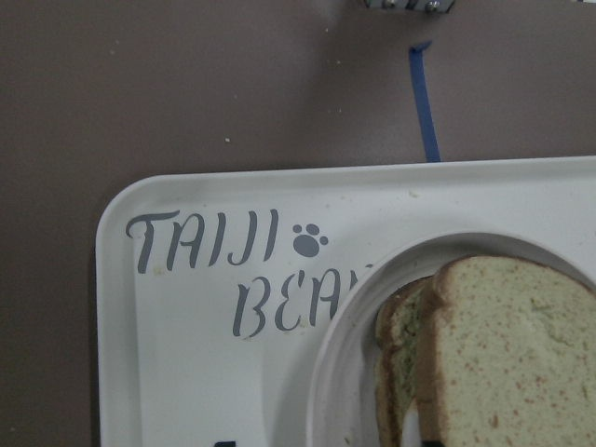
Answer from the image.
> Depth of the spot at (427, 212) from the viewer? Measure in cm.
26.4
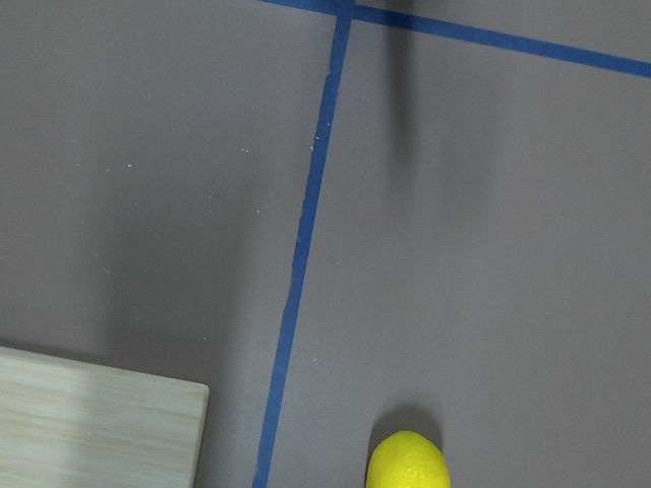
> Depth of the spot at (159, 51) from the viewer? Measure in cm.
31.5
